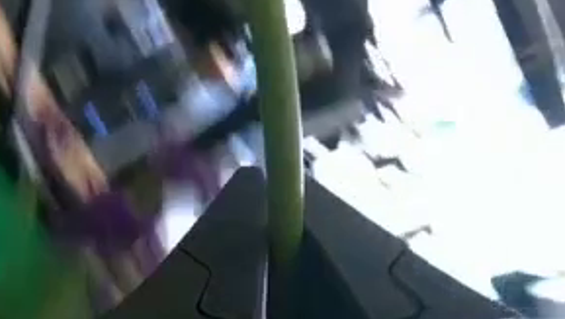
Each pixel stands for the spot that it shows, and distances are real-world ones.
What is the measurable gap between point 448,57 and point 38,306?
172.46 inches

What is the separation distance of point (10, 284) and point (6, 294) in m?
0.014

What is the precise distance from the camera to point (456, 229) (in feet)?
16.433

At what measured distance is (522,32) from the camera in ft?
15.059

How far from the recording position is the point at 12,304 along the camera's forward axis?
0.668 meters

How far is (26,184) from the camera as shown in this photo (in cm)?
75.9

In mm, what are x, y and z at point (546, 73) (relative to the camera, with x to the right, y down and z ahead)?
(1860, -624, 4645)

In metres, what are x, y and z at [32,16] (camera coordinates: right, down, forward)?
(-0.275, -0.156, 0.662)

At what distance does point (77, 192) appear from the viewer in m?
0.827

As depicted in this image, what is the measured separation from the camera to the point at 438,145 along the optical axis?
4.885 meters

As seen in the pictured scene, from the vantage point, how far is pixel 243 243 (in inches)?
3.02

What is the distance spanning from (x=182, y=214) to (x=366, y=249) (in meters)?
0.663

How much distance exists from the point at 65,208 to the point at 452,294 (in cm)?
80.4

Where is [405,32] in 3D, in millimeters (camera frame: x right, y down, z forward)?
(897, -946, 4712)

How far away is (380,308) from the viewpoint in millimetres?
65

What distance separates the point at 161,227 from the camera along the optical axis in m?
0.741

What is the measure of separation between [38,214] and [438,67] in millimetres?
4307

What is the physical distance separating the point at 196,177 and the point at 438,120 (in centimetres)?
433.3
